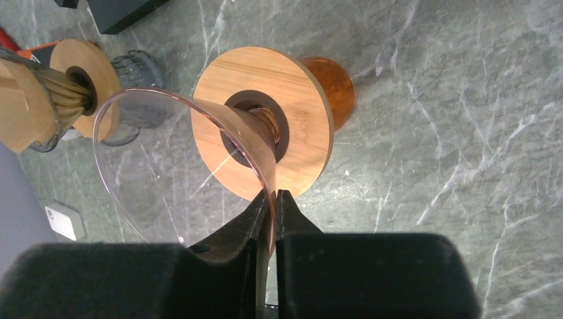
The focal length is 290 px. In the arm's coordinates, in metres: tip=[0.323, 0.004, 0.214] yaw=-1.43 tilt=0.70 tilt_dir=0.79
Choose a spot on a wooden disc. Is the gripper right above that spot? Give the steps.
Wooden disc: pixel (257, 69)
Where the gripper would land: (319, 159)
Offset right in the image ≈ -0.048 m
Offset up in the image ≈ 0.059 m
Image right, in the arm's axes = (cos(yaw), sin(yaw)) = (cos(-1.43), sin(-1.43)) = (0.140, -0.990)
Image up, in the arm's axes = (-sin(yaw), cos(yaw)) = (0.990, 0.140)
Move = offset right · image right + offset up · image up = -0.048 · (0.140, -0.990) + 0.059 · (0.990, 0.140) = (0.052, 0.056) m
Target = tip + move = (0.323, 0.004) + (0.052, 0.056) = (0.375, 0.060) m
Distance to move = √(0.052² + 0.056²) = 0.076 m
Lined up (within 0.02 m)? 0.076 ≥ 0.02, so no
